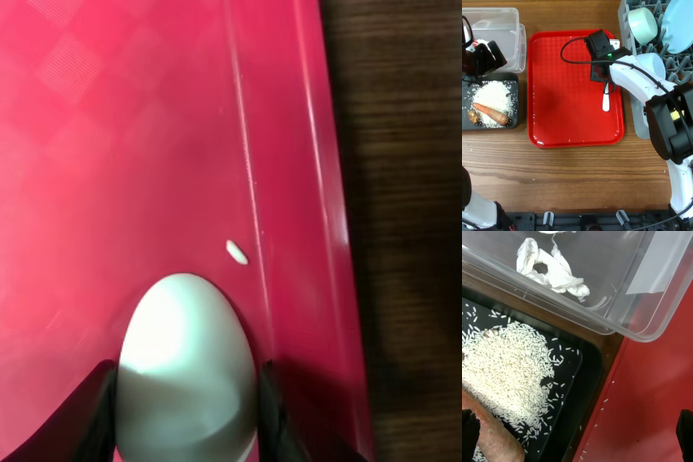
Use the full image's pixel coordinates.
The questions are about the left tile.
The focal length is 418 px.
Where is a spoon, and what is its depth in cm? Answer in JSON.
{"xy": [184, 346], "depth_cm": 9.1}
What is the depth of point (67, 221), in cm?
10.0
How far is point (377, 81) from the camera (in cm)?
10.3
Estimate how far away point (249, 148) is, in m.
0.102
